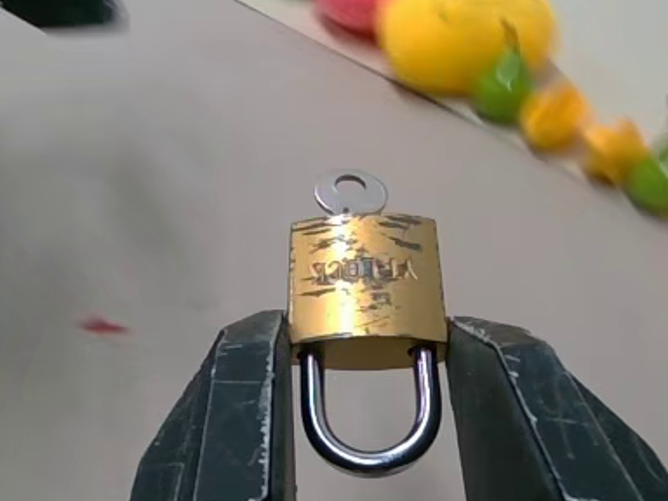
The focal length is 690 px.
Tell me how far into the scene the brass padlock seen at (366, 293) sits, measured from the camera. (Unit: centimeters) Answer in JSON. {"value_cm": 10.3}
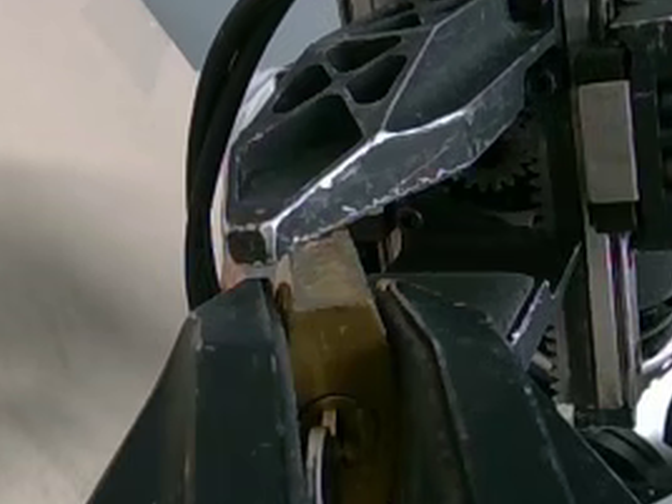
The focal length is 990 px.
Tell me how far into the scene the brass padlock seen at (334, 374) sits, measured from the camera. (Unit: centimeters) Answer in JSON. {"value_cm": 9.0}
